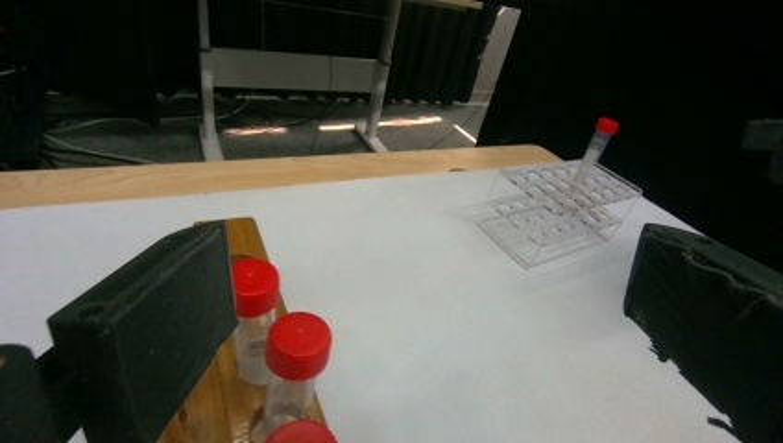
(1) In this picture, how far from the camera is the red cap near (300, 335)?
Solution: Somewhere near 12.9 cm.
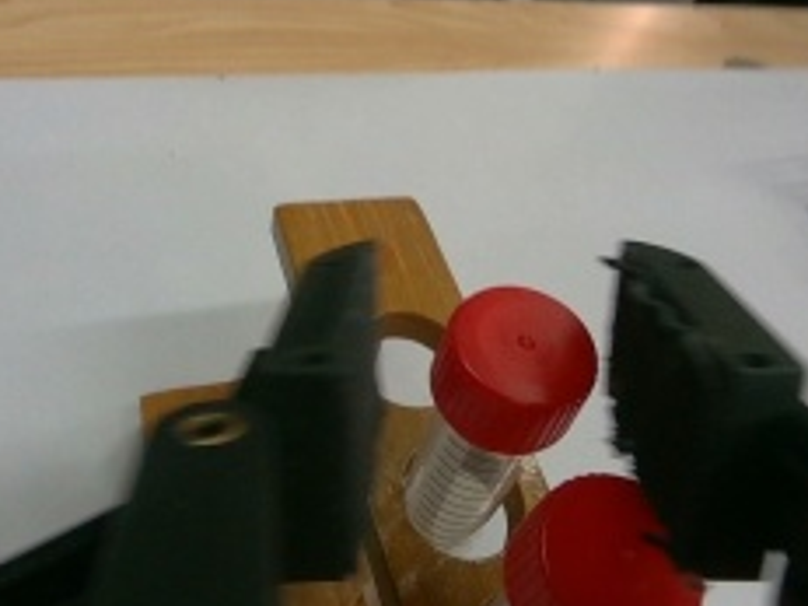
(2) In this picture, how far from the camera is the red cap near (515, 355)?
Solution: Somewhere near 8.7 cm.
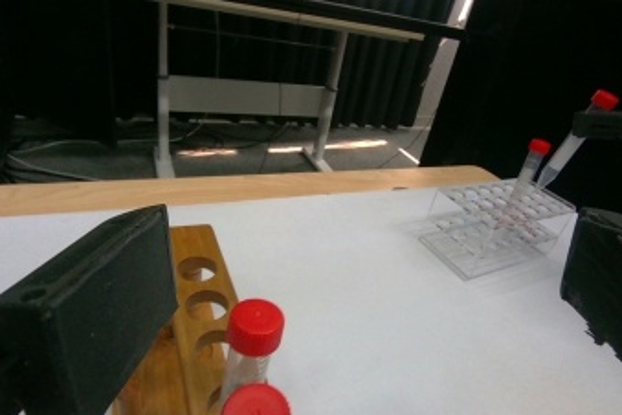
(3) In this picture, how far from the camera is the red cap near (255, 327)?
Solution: Somewhere near 14.3 cm.
